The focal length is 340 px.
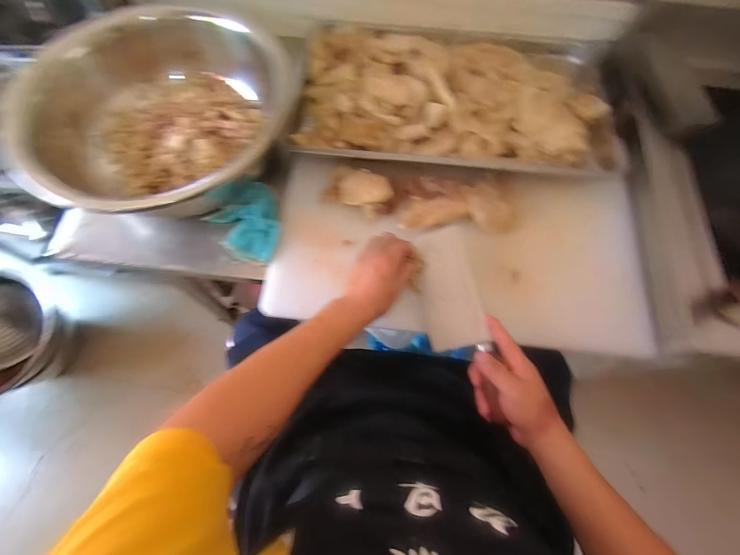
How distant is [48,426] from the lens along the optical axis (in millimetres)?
1190

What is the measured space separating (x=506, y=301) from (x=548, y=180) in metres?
0.230

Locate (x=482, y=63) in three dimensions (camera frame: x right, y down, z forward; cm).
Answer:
(21.3, -40.7, 63.9)

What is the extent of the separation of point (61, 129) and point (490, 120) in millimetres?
713

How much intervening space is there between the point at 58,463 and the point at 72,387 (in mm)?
253

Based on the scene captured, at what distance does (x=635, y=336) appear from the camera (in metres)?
0.520

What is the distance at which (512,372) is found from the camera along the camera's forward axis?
42.3 cm

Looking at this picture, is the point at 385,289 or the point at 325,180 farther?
the point at 325,180

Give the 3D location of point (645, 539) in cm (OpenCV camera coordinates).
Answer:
(26.5, 25.2, 32.4)

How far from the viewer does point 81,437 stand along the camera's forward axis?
1250mm

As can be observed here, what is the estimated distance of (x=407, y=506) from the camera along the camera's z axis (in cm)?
26.5

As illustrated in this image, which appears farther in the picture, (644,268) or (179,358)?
(179,358)

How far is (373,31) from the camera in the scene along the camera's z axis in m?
0.737

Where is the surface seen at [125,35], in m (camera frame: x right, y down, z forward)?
(-0.422, -0.418, 0.581)

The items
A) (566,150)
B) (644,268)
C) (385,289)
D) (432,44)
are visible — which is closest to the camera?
(385,289)

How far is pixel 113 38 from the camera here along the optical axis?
568 millimetres

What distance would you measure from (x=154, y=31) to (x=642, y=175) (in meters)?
0.895

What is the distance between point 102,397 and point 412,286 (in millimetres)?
1441

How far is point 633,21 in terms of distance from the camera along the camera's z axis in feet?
2.194

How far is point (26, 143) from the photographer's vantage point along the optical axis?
19.63 inches

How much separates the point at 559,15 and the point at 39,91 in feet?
3.096

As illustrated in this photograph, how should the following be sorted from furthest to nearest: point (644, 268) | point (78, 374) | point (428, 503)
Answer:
point (78, 374) → point (644, 268) → point (428, 503)

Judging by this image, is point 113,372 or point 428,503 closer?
point 428,503
